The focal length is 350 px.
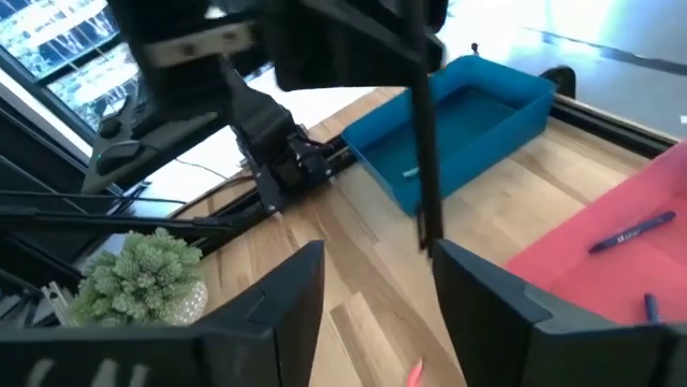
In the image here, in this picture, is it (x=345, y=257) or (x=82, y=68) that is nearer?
(x=345, y=257)

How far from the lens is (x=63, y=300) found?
49.2 cm

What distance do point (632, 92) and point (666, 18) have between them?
685 millimetres

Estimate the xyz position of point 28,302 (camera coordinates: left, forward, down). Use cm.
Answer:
(223.4, 240.5, 75.5)

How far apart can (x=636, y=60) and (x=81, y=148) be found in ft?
12.667

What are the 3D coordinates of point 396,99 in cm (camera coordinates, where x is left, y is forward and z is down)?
(-7.8, 57.5, -15.5)

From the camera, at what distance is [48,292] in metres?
0.493

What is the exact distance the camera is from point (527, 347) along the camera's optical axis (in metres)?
0.060

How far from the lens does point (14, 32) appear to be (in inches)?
103.89

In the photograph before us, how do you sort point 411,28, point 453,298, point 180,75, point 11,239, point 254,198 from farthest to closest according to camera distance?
point 254,198, point 11,239, point 180,75, point 411,28, point 453,298

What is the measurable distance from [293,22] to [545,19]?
2.882 meters

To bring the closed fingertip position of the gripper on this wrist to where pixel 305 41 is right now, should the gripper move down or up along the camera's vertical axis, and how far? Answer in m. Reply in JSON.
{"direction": "up", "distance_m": 0.092}

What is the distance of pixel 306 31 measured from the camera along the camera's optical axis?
166mm

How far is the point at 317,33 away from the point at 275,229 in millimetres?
434

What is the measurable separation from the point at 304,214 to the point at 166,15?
42.8cm

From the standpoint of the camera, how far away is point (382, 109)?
1.879ft

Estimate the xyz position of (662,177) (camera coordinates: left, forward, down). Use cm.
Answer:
(-30.6, 33.8, -1.6)

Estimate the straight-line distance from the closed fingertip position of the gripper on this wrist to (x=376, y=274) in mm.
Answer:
337

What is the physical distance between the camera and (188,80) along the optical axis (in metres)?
0.165

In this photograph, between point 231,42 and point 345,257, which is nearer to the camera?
point 231,42

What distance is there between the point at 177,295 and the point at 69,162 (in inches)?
116.74

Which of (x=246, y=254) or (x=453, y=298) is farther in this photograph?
(x=246, y=254)

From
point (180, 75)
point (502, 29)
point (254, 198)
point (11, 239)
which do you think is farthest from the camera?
point (502, 29)

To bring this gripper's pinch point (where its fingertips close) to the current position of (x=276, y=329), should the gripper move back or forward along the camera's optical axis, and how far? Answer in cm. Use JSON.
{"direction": "back", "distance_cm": 5.1}

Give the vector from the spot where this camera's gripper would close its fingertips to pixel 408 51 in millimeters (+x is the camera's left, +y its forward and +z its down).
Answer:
(-13, 29, -75)

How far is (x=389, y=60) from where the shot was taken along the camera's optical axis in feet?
0.470

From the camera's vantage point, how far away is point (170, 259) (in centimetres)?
43.5
